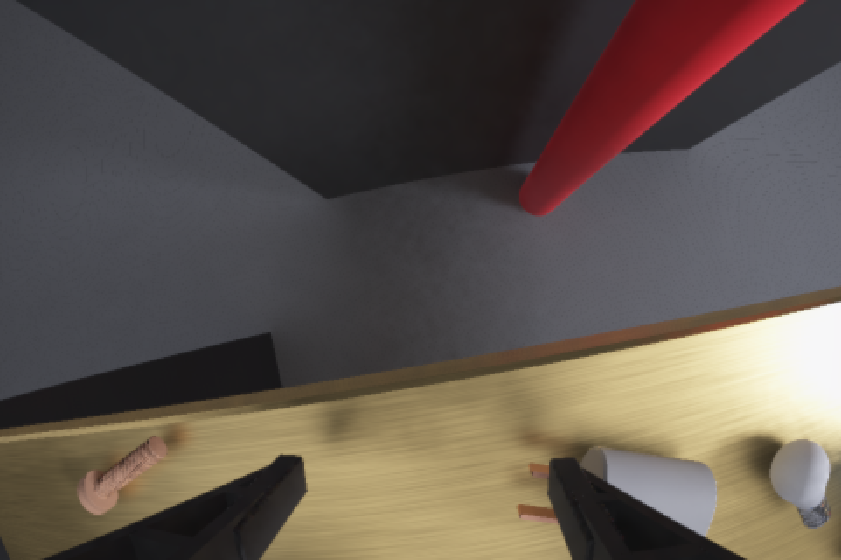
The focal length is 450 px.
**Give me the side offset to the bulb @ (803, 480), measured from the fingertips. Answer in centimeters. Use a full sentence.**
The arm's lateral step to align the jaws with the bulb @ (803, 480) is 11.6 centimeters right.

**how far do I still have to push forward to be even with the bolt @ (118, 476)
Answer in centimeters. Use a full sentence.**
Looking down the gripper's axis, the fingertips are behind the bolt @ (118, 476) by 0.7 centimeters.

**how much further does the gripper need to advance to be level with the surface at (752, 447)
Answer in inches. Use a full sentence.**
The remaining forward travel before the fingers are even with the surface at (752, 447) is 0.8 inches.

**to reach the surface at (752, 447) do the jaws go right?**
yes

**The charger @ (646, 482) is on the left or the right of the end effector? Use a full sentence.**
To grasp the charger @ (646, 482), the jaws have to slide right.

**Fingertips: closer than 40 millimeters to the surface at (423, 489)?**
yes

